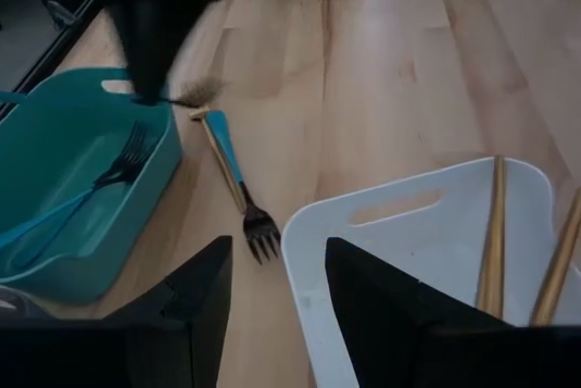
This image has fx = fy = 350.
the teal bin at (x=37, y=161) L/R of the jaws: left
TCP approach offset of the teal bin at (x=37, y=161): 230 millimetres
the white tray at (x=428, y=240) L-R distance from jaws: right: 107 millimetres
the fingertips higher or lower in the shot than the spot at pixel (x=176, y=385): higher
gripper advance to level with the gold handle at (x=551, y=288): 46 millimetres
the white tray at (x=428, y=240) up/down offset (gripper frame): down: 53 millimetres
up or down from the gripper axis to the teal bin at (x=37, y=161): down
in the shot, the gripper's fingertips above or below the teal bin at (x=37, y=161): below
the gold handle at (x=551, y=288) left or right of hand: right
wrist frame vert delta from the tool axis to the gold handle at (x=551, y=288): down: 44 millimetres
